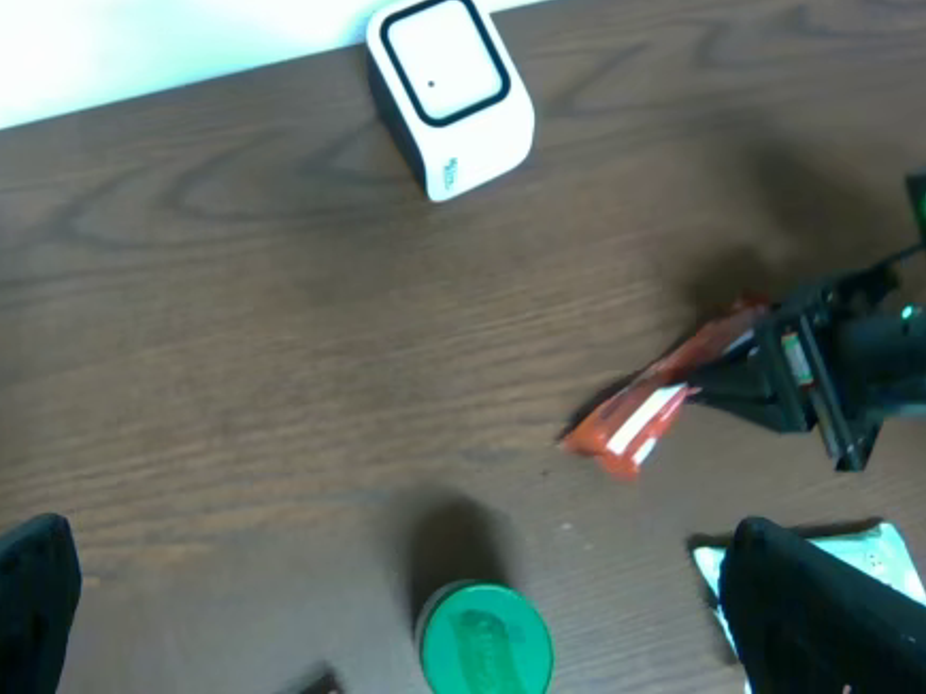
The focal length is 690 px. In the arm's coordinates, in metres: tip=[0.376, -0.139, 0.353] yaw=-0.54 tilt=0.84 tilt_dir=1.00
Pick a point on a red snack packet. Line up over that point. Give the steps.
Red snack packet: at (624, 426)
Spot straight below the gripper: (375, 579)
Gap right in the picture ≈ 0.159 m
Gap up in the picture ≈ 0.093 m
Picture right, in the arm's axes = (cos(yaw), sin(yaw)) = (cos(-0.54), sin(-0.54)) = (0.858, -0.514)
Picture up, in the arm's axes = (-sin(yaw), cos(yaw)) = (0.514, 0.858)
Move = gap right · picture right + gap up · picture up = 0.159 · (0.858, -0.514) + 0.093 · (0.514, 0.858) = (0.184, -0.002) m
Target = tip + move = (0.376, -0.139) + (0.184, -0.002) = (0.560, -0.141) m
Length of the move = √(0.184² + (-0.002)²) = 0.184 m
Lined up before moving (within 0.02 m)? 0.184 ≥ 0.02, so no
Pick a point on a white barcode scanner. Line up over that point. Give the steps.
White barcode scanner: at (454, 101)
Spot straight below the gripper: (375, 579)
Gap right in the picture ≈ 0.049 m
Gap up in the picture ≈ 0.306 m
Picture right, in the arm's axes = (cos(yaw), sin(yaw)) = (cos(-0.54), sin(-0.54)) = (0.858, -0.514)
Picture up, in the arm's axes = (-sin(yaw), cos(yaw)) = (0.514, 0.858)
Move = gap right · picture right + gap up · picture up = 0.049 · (0.858, -0.514) + 0.306 · (0.514, 0.858) = (0.199, 0.237) m
Target = tip + move = (0.376, -0.139) + (0.199, 0.237) = (0.575, 0.098) m
Length of the move = √(0.199² + 0.237²) = 0.309 m
Lined up before moving (within 0.02 m)? 0.309 ≥ 0.02, so no
